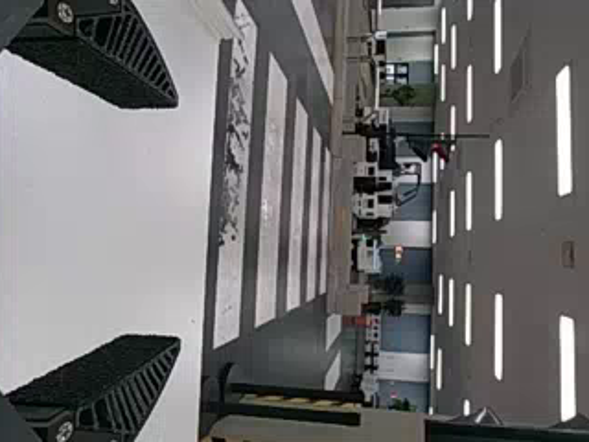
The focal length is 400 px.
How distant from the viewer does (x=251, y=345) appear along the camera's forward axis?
10.030 ft

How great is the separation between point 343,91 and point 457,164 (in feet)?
14.080

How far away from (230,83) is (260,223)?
1102mm

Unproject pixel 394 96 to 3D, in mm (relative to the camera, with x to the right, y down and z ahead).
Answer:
(2964, -3668, 11550)

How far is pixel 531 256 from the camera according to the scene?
4.529 metres

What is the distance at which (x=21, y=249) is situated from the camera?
0.327 metres

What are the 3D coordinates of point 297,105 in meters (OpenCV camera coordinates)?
(0.037, -1.228, 4.267)

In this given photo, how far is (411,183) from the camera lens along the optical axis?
12721 mm

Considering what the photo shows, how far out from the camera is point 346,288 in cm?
735.1

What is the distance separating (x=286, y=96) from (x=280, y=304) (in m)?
1.981

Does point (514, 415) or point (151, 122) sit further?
point (514, 415)

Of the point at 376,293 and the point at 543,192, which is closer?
the point at 543,192

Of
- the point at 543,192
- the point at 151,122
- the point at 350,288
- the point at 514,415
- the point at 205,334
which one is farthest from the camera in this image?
the point at 350,288

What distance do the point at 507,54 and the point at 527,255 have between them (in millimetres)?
3155

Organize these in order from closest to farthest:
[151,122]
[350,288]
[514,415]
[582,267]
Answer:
[151,122]
[582,267]
[514,415]
[350,288]

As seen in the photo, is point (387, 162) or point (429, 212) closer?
point (387, 162)

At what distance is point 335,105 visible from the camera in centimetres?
660.2

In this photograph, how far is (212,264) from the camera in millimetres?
2383

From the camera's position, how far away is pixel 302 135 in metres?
4.557

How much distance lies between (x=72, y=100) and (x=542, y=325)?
16.097ft

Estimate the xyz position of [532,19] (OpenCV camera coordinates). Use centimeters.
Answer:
(295.5, -250.7, 468.6)

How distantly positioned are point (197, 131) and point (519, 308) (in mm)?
5385

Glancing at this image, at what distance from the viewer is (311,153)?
502.9cm
